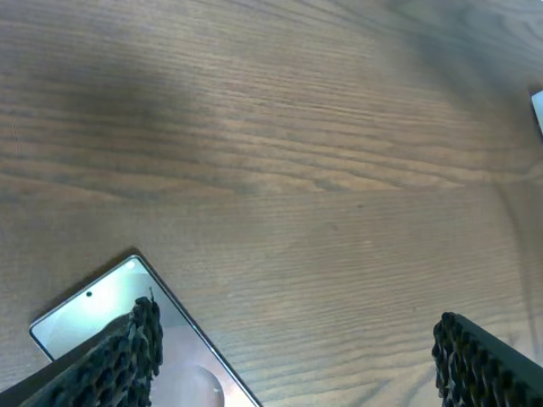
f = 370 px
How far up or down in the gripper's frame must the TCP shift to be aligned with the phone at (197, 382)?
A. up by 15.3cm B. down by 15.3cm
B
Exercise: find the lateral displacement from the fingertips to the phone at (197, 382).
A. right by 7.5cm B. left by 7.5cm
B
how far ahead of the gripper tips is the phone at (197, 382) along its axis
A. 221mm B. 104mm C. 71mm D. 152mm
B
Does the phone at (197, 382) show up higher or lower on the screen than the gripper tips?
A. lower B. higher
A
